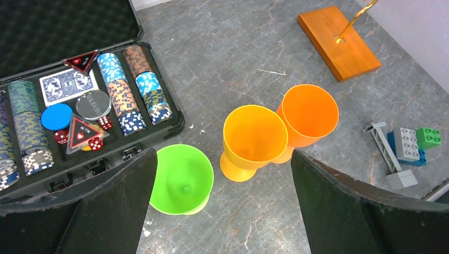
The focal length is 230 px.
Input: The gripper tips — how far from the orange cup at [307, 109], in inches? Roughly is fine. Digits only.
Output: 10
Input: Determine the axial distance between the fingertips and the green cup at [184, 173]. Report lengths in inches. Roughly is fine. Digits only.
Output: 3
